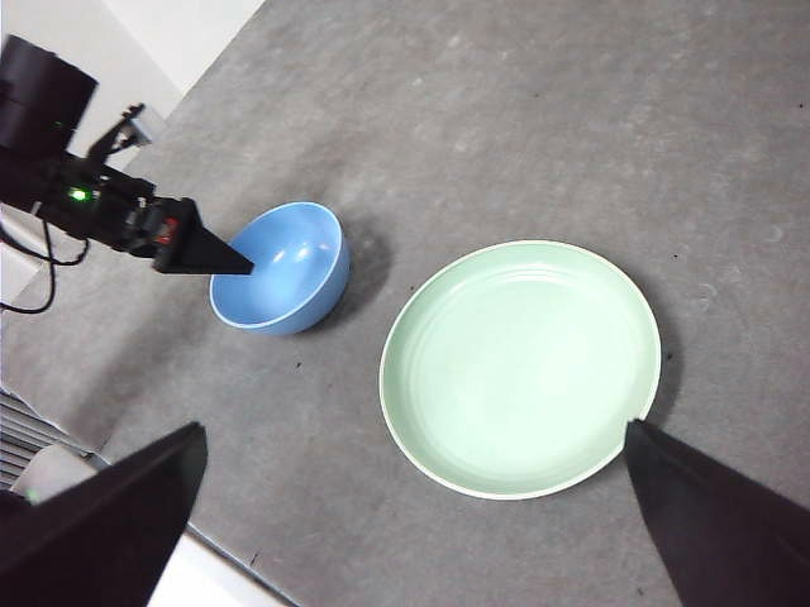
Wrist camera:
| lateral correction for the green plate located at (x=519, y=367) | right |
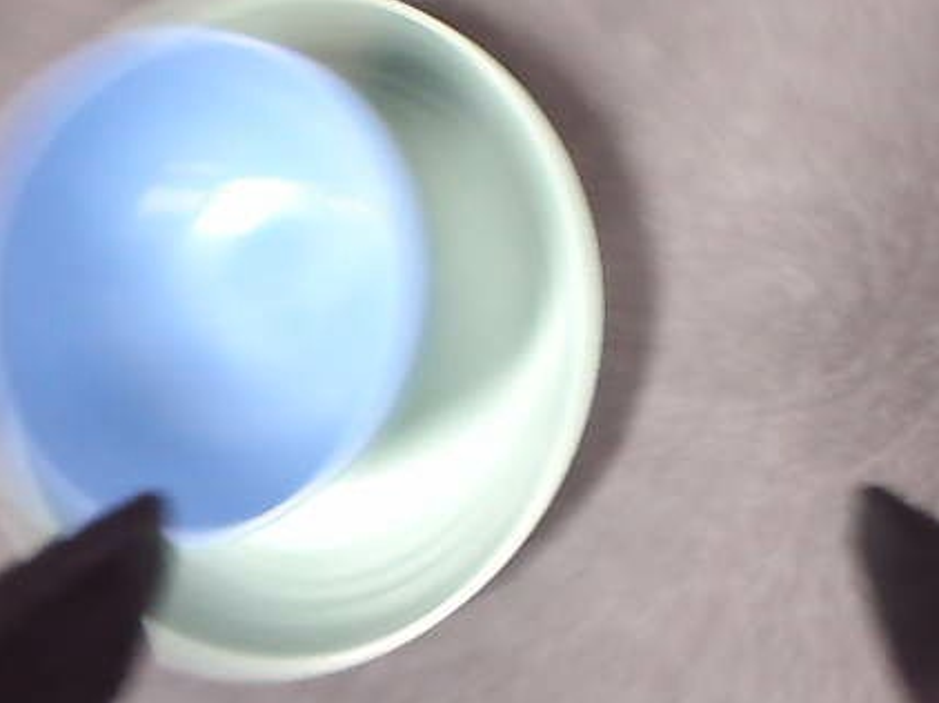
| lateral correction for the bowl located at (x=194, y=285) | left |
